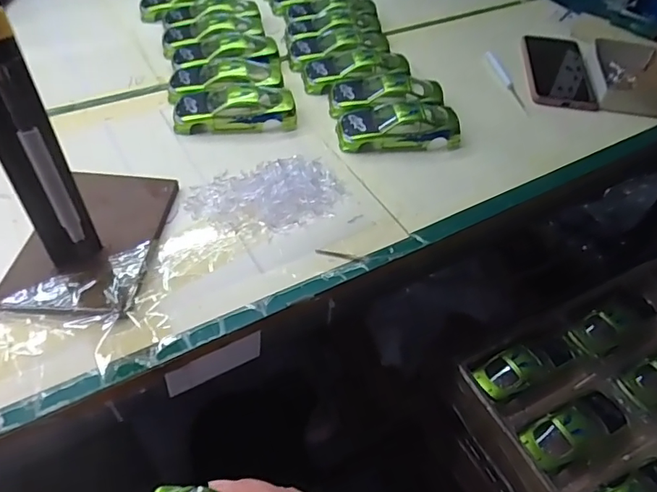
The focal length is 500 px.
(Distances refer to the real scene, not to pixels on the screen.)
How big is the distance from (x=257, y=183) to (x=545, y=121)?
1.142 ft

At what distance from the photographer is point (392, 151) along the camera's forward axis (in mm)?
528

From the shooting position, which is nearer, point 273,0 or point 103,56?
point 103,56

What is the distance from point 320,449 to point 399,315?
1.027 feet

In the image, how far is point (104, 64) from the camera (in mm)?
604

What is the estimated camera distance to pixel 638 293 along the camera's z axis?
2.075ft

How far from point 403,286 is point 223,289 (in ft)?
1.67

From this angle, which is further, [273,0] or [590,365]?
[273,0]

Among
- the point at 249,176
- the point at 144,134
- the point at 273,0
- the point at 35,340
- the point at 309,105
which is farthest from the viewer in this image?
the point at 273,0

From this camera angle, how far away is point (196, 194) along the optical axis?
0.47 m

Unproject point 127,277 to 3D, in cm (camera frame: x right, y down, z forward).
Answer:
(-15.7, 2.5, 39.0)

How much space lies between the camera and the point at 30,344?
1.168 ft

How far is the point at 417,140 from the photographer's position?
52.0cm

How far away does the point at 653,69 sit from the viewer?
62.9cm

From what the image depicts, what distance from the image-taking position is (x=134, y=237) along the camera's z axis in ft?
1.37

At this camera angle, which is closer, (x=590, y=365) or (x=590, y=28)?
(x=590, y=365)

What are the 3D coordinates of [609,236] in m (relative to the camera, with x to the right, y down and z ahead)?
(0.587, -0.020, 1.042)

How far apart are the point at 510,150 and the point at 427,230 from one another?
0.538 feet

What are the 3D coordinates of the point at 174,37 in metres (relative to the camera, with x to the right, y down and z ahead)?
(-0.192, -0.259, 0.620)

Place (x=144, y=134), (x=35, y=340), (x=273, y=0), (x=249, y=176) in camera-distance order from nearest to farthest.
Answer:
(x=35, y=340) < (x=249, y=176) < (x=144, y=134) < (x=273, y=0)

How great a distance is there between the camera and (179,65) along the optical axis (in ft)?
1.93

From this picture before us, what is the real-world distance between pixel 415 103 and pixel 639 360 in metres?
0.38

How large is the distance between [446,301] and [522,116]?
412 mm
